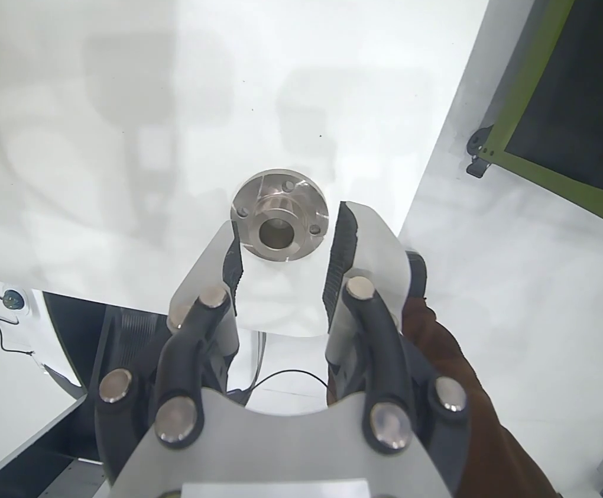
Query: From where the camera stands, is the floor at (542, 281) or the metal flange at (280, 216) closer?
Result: the metal flange
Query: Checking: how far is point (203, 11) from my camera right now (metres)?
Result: ~0.110 m
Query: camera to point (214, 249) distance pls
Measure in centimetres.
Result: ~10.9 cm
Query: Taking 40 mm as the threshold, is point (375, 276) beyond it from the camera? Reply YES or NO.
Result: YES
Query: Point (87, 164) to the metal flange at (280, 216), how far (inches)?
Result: ~4.6 in
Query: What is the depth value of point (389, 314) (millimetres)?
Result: ~84 mm
